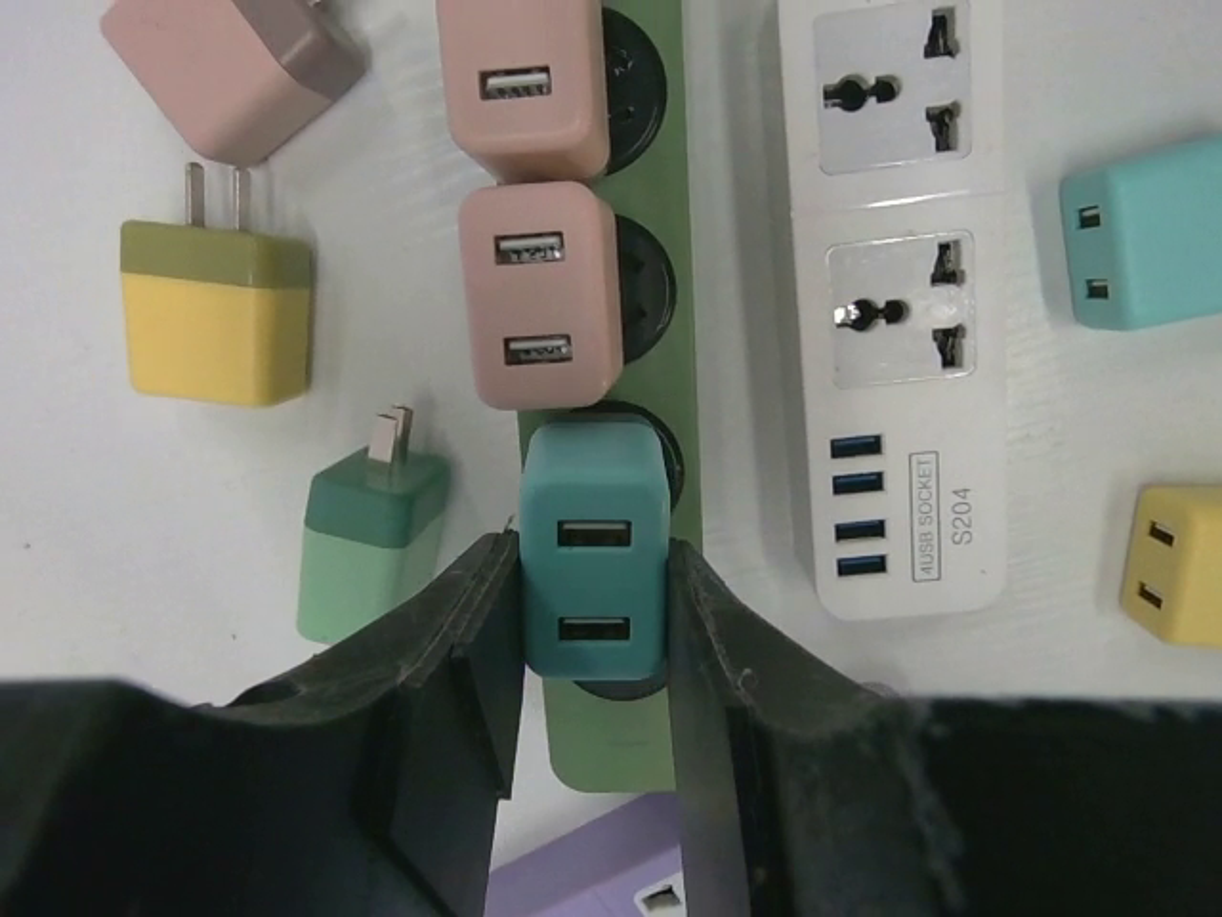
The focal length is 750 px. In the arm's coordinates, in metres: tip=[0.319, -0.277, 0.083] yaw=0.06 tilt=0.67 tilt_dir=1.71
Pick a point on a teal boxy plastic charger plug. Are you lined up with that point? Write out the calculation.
Teal boxy plastic charger plug: pixel (375, 514)
Going straight down, the gripper lands at: (596, 546)
Gap right in the image ≈ -0.058 m
Gap up in the image ≈ -0.004 m
Image right, in the arm's axes = (cos(yaw), sin(yaw)) = (cos(0.06), sin(0.06)) = (0.998, 0.060)
Image up, in the arm's axes = (-sin(yaw), cos(yaw)) = (-0.060, 0.998)
Move = gap right × image right + gap up × image up = -0.058 × (0.998, 0.060) + (-0.004) × (-0.060, 0.998) = (-0.058, -0.007) m
Target = tip + move = (0.319, -0.277) + (-0.058, -0.007) = (0.261, -0.284) m
Distance to move = √((-0.058)² + (-0.007)²) = 0.058 m
Lined up (within 0.02 m)? 0.058 ≥ 0.02, so no
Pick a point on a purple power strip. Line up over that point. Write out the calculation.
Purple power strip: pixel (592, 874)
Going straight down, the gripper lands at: (596, 546)
Gap right in the image ≈ -0.006 m
Gap up in the image ≈ -0.118 m
Image right, in the arm's axes = (cos(yaw), sin(yaw)) = (cos(0.06), sin(0.06)) = (0.998, 0.060)
Image up, in the arm's axes = (-sin(yaw), cos(yaw)) = (-0.060, 0.998)
Move = gap right × image right + gap up × image up = -0.006 × (0.998, 0.060) + (-0.118) × (-0.060, 0.998) = (0.001, -0.118) m
Target = tip + move = (0.319, -0.277) + (0.001, -0.118) = (0.320, -0.395) m
Distance to move = √(0.001² + (-0.118)²) = 0.118 m
Already lined up (within 0.02 m)? 0.118 ≥ 0.02, so no
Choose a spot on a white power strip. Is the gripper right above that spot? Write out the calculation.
White power strip: pixel (892, 85)
Going straight down, the gripper lands at: (596, 546)
Gap right in the image ≈ 0.062 m
Gap up in the image ≈ 0.096 m
Image right, in the arm's axes = (cos(yaw), sin(yaw)) = (cos(0.06), sin(0.06)) = (0.998, 0.060)
Image up, in the arm's axes = (-sin(yaw), cos(yaw)) = (-0.060, 0.998)
Move = gap right × image right + gap up × image up = 0.062 × (0.998, 0.060) + 0.096 × (-0.060, 0.998) = (0.056, 0.100) m
Target = tip + move = (0.319, -0.277) + (0.056, 0.100) = (0.375, -0.177) m
Distance to move = √(0.056² + 0.100²) = 0.115 m
Lined up (within 0.02 m)? 0.115 ≥ 0.02, so no
